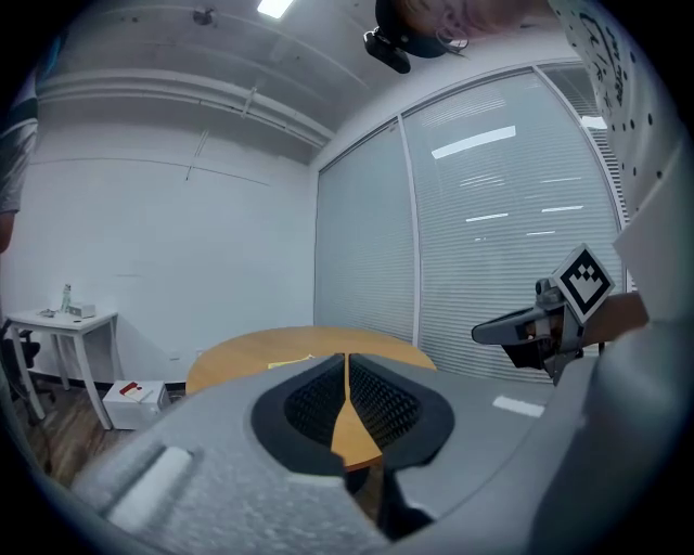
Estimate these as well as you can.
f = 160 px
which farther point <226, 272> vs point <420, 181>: point <226, 272>
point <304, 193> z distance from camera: 6.7ft
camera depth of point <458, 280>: 2.5ft
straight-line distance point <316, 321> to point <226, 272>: 3.4ft
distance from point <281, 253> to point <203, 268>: 2.8ft
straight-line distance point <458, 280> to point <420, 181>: 2.2ft
